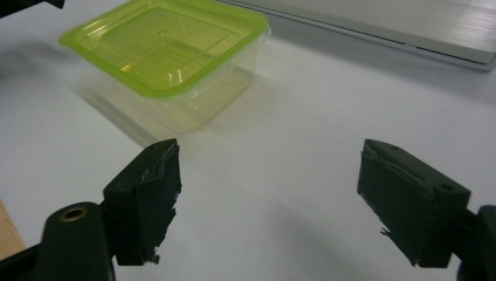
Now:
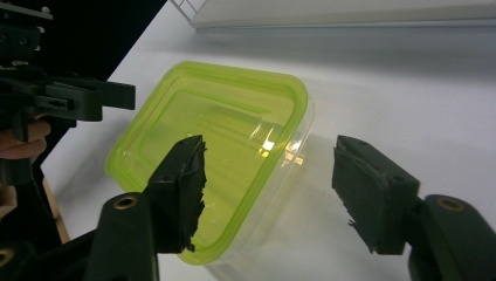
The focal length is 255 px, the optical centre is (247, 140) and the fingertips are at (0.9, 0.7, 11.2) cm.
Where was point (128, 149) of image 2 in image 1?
[91, 32]
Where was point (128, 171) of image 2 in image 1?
[88, 48]
